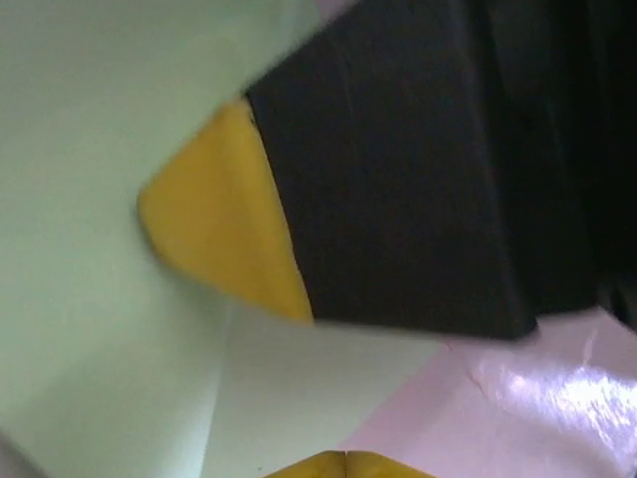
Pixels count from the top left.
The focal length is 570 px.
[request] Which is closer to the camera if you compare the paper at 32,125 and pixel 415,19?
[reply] Pixel 415,19.
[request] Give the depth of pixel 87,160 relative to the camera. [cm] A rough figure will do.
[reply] Approximately 10cm.
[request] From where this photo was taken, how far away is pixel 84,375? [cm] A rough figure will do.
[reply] Approximately 11cm.
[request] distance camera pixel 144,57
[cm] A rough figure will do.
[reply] Approximately 11cm.
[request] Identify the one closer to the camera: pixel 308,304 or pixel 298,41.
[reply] Pixel 308,304.
